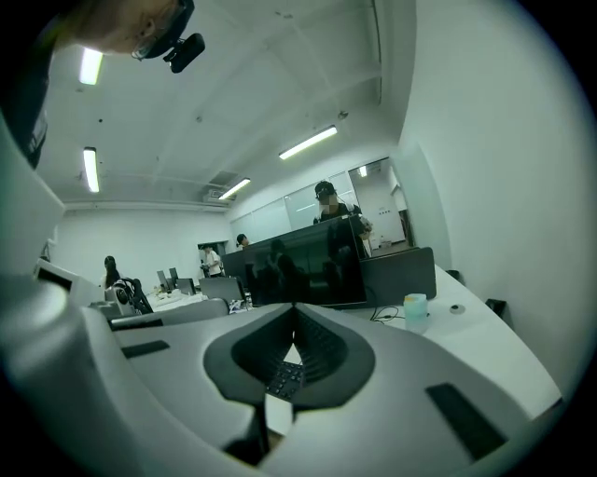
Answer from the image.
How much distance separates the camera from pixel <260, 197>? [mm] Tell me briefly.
The distance between the lens and pixel <260, 197> is 3825 mm.
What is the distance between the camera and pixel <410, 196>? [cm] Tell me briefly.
The z-distance from the camera to pixel <410, 196> is 227.1 cm.
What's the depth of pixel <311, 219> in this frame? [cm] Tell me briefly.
Looking through the camera, pixel <311, 219> is about 323.0 cm away.
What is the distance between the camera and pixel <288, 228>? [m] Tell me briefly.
The depth of pixel <288, 228> is 3.535 m.
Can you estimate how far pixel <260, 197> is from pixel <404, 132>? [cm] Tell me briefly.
Straight-line distance, pixel <404, 132> to pixel <260, 197>: 355.9 cm.
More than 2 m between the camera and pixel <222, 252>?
Yes
